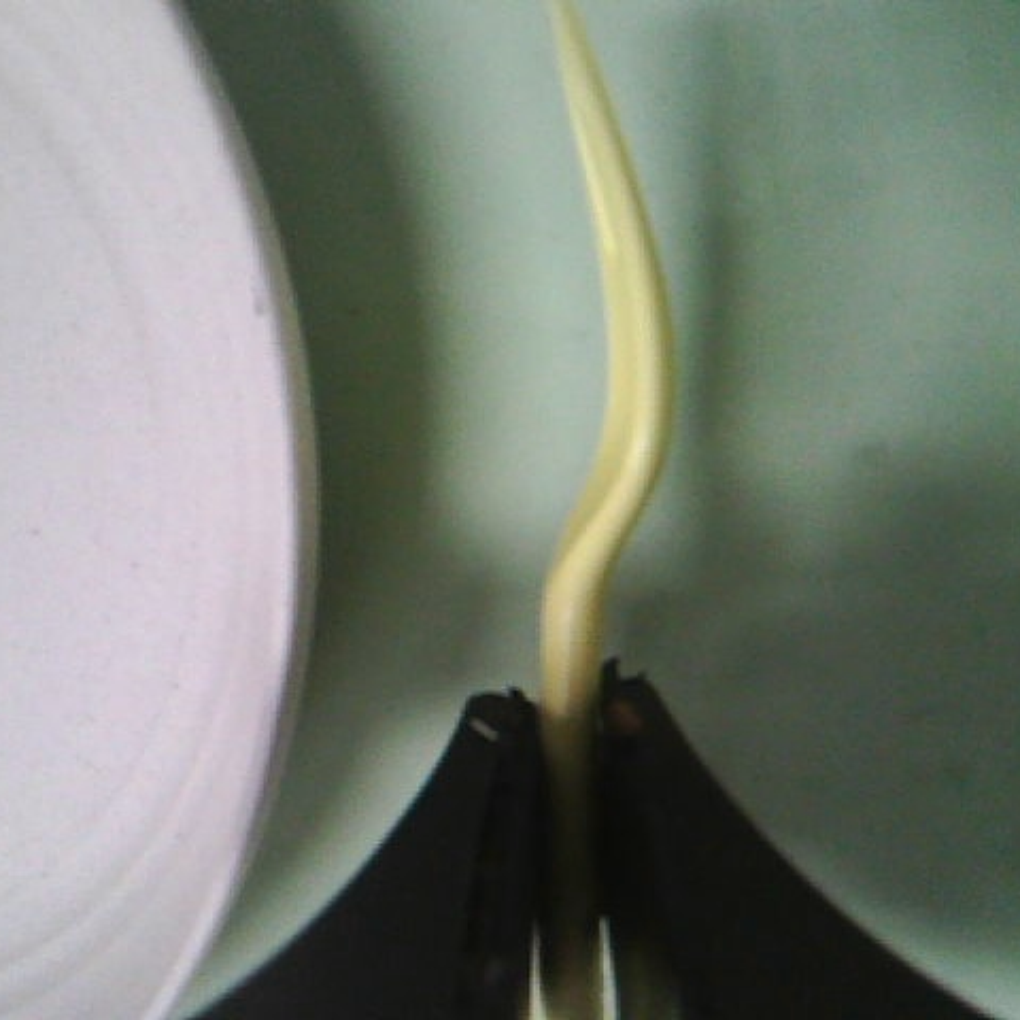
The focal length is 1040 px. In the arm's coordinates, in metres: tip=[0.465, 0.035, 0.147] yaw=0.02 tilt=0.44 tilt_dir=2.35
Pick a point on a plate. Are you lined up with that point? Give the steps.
Plate: pixel (92, 466)
Spot straight below the gripper: (623, 719)
Offset right in the picture ≈ -0.079 m
Offset up in the picture ≈ 0.035 m
Picture right, in the arm's axes = (cos(yaw), sin(yaw)) = (cos(0.02), sin(0.02)) = (1.000, 0.020)
Picture up, in the arm's axes = (-sin(yaw), cos(yaw)) = (-0.020, 1.000)
Move = offset right · picture right + offset up · picture up = -0.079 · (1.000, 0.020) + 0.035 · (-0.020, 1.000) = (-0.080, 0.033) m
Goal = tip + move = (0.465, 0.035) + (-0.080, 0.033) = (0.385, 0.068) m
Length of the move = √((-0.080)² + 0.033²) = 0.087 m
Lined up (within 0.02 m)? 0.087 ≥ 0.02, so no
